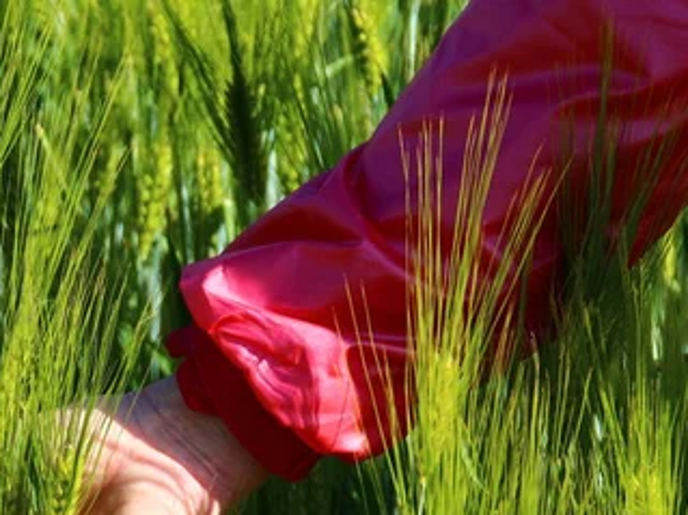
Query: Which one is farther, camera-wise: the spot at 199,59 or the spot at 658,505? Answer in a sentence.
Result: Given the spot at 199,59 and the spot at 658,505, the farther one from the lens is the spot at 199,59.
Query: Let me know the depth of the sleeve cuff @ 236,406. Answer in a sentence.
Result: The sleeve cuff @ 236,406 has a depth from the camera of 1.50 m.
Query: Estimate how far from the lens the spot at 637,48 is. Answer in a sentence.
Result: The spot at 637,48 lies at roughly 1.47 m from the camera.
